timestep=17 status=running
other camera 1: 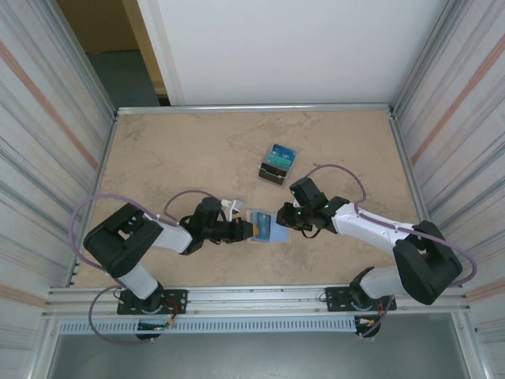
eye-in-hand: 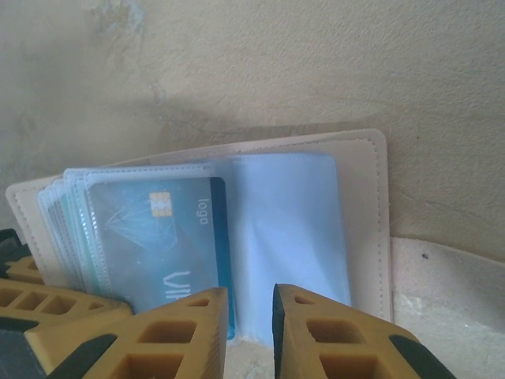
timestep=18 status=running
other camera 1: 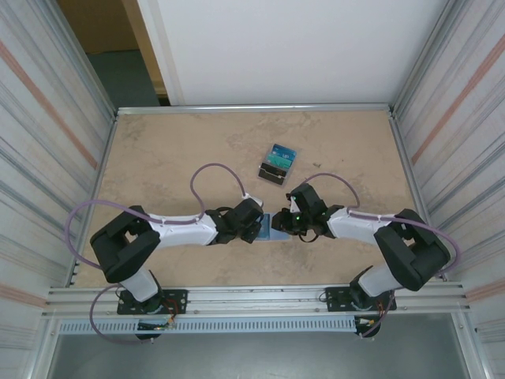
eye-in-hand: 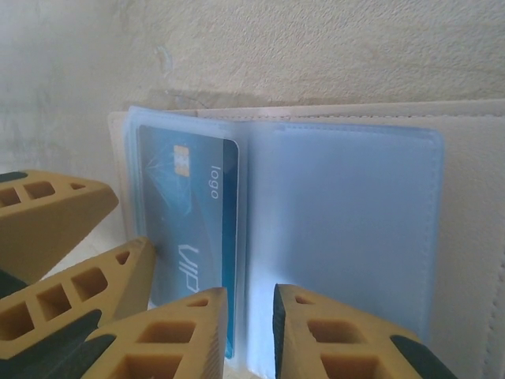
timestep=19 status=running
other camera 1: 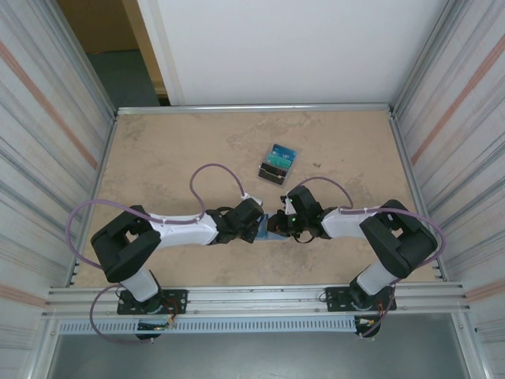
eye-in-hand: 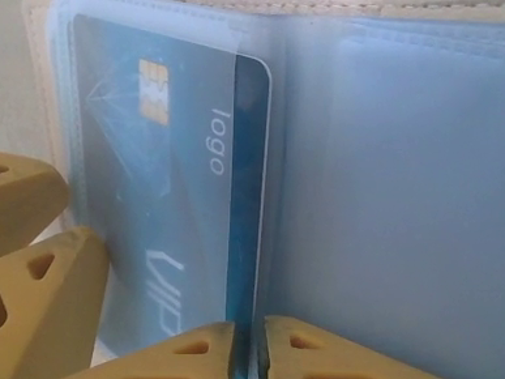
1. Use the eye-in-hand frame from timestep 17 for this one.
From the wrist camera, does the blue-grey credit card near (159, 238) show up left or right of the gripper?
left
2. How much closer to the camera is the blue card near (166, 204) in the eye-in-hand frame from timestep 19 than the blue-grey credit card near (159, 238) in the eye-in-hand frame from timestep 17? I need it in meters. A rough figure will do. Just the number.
0.02
